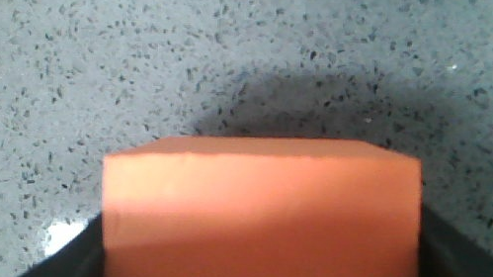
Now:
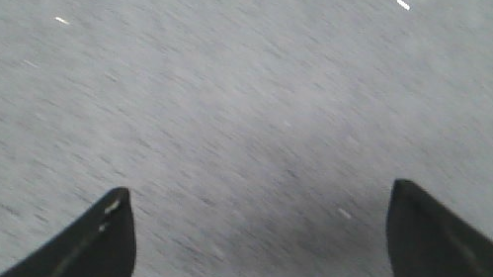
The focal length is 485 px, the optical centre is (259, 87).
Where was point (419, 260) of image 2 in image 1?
on the gripper
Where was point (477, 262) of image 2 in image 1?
on the gripper
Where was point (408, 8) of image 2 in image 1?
out of view
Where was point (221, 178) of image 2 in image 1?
out of view
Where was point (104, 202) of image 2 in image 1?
on the gripper
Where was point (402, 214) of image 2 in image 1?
on the gripper
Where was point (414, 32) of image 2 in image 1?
out of view
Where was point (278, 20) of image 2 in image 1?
out of view
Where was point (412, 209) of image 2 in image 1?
on the gripper
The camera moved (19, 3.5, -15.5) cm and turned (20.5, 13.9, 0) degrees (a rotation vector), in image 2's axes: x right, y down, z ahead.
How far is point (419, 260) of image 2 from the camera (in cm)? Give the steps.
Same point in image 1: it moves with the camera, so can't triangulate
Depth by eye ~ 9.6 cm
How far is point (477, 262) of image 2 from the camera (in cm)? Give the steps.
Same point in image 1: it moves with the camera, so can't triangulate
Depth by eye ~ 7.8 cm
